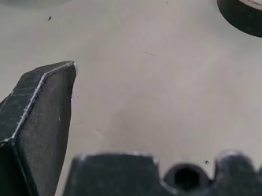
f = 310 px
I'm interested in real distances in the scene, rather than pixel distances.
**Question:** Next, the distance between the point at column 190, row 51 and the point at column 104, row 14.
**Answer:** Approximately 5.2 centimetres

**Question:** In terms of distance to the camera, which is greater: the point at column 104, row 14 or the point at column 186, row 129?
**Answer:** The point at column 104, row 14

**Question:** depth of the point at column 190, row 51
**Answer:** Approximately 15.3 centimetres

